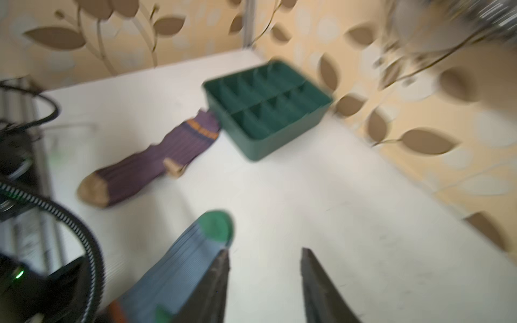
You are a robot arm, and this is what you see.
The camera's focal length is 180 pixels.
(1) To find the purple sock located at (140,167) in a copy of this photo flipped top-to-bottom, should you look on the left or right?
Solution: left
(2) Would a line sliding down from the top of the photo reach the grey-blue sock located at (179,266) before the purple sock located at (140,167)?
Solution: no
(3) Which sideways direction, right or left, would not bring the gripper nearer to the grey-blue sock located at (179,266) as the camera sees it?
Solution: right
(4) When handing tools across in bottom-to-top image order, which of the grey-blue sock located at (179,266) or the purple sock located at (140,167) passes over first?
Solution: the grey-blue sock
